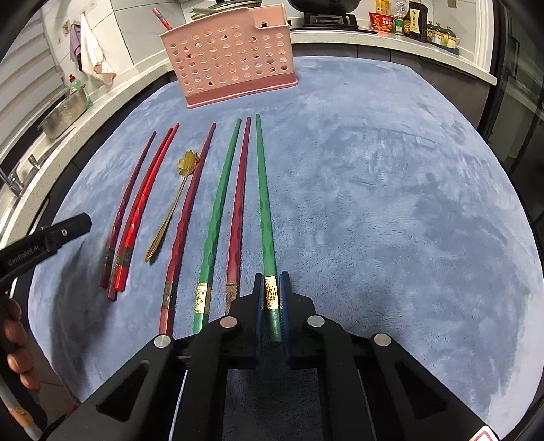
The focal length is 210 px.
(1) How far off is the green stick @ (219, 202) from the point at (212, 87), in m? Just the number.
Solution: 0.230
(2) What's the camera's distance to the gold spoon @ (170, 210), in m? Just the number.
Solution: 0.176
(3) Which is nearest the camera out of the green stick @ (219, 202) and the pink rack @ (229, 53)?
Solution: green stick
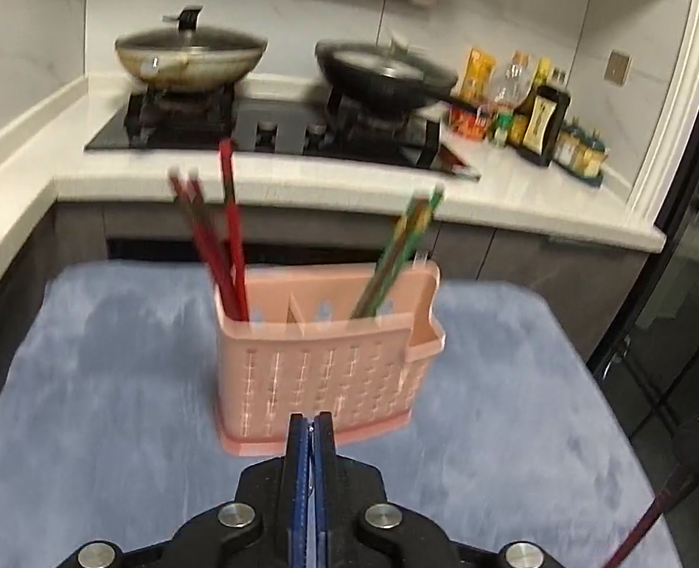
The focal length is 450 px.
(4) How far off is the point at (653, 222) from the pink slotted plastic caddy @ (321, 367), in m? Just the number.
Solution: 1.090
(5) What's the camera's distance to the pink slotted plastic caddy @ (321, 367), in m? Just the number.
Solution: 0.328
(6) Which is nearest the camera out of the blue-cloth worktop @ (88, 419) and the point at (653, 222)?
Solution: blue-cloth worktop @ (88, 419)
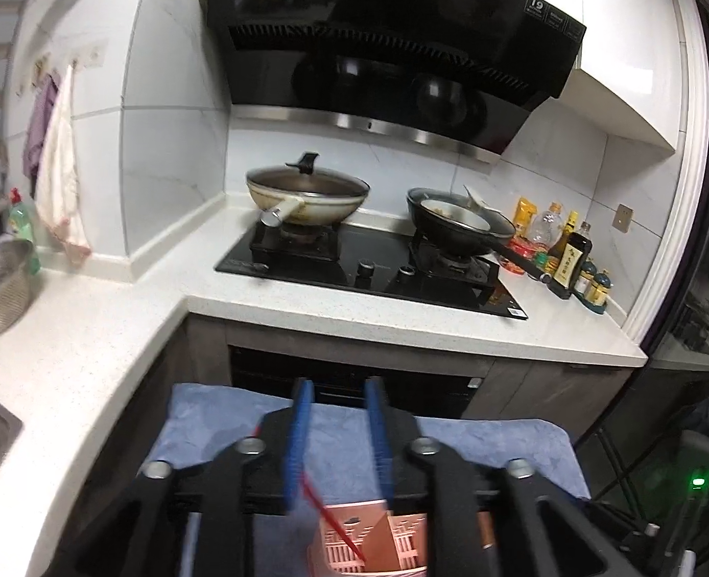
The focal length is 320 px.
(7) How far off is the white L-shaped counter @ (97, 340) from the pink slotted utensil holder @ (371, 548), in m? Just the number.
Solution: 0.495
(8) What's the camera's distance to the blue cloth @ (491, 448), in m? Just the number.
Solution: 0.428
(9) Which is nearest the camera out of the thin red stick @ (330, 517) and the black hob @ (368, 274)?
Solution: thin red stick
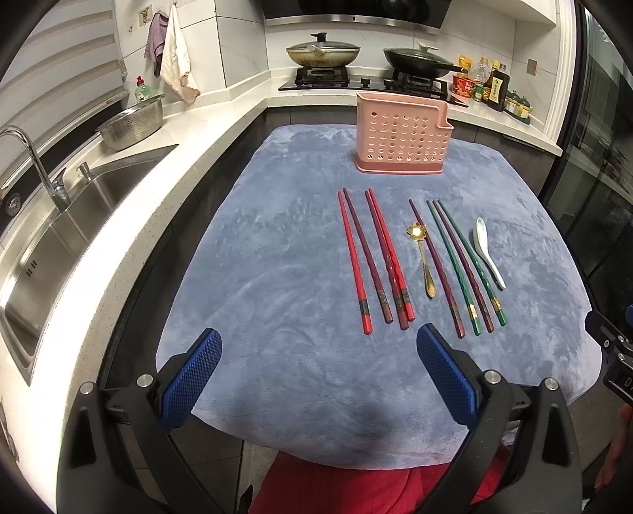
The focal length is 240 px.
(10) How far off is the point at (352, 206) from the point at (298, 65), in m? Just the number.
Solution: 1.194
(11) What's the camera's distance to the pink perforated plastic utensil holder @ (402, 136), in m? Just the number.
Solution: 0.377
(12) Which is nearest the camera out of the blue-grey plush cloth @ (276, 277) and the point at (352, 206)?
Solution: blue-grey plush cloth @ (276, 277)
